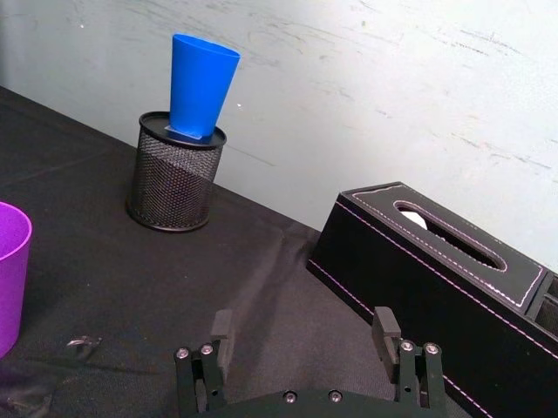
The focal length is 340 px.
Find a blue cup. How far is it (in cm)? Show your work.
Position in the image: (204, 65)
Opposite edges: (171, 79), (224, 97)
Size in the image = sqrt((224 - 171)^2 + (97 - 79)^2) = 56 px
Physical size: about 5.1 cm
Distance = focal length * physical size / size in the image = 340 * 5.1 / 56 = 31.0 cm
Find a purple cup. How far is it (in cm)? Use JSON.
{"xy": [16, 228], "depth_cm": 19.2}
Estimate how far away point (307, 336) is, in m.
0.286
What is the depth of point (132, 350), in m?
0.229
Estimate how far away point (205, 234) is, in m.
0.364
